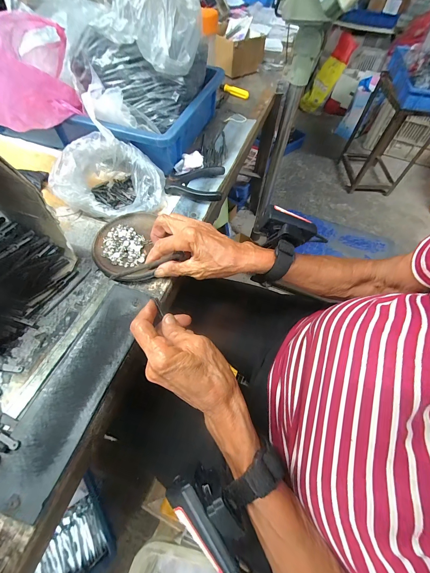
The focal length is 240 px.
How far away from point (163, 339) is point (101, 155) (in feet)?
1.007

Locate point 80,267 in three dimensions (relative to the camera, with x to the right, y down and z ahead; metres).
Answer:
(-0.179, -0.025, 0.325)

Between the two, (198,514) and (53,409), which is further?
(53,409)

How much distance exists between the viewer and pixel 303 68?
23.39 inches

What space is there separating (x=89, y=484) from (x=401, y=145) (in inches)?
88.05

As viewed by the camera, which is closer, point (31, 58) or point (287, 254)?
point (287, 254)

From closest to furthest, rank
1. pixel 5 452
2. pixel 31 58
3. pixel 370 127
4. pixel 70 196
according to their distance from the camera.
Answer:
pixel 5 452 → pixel 70 196 → pixel 31 58 → pixel 370 127

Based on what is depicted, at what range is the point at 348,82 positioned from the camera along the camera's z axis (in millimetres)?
1718

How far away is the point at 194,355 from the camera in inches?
8.19

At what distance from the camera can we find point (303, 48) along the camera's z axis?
22.65 inches

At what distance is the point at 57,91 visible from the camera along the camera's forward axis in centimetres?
37.5

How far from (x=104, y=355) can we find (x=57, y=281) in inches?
4.88

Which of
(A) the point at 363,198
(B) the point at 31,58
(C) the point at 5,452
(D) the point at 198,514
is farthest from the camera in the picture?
(A) the point at 363,198

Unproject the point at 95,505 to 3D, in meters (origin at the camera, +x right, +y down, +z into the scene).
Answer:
(-0.313, 0.573, 0.635)

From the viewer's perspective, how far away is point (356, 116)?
153.6 centimetres

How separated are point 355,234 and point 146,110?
101.1 cm

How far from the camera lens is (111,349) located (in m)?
0.260

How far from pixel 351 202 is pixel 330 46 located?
114.0 cm

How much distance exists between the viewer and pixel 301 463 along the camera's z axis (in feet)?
0.733

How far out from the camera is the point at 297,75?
60.6 cm

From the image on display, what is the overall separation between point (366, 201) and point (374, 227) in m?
0.201

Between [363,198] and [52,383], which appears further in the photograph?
[363,198]

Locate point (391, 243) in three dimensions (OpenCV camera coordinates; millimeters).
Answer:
(762, -185, 1049)
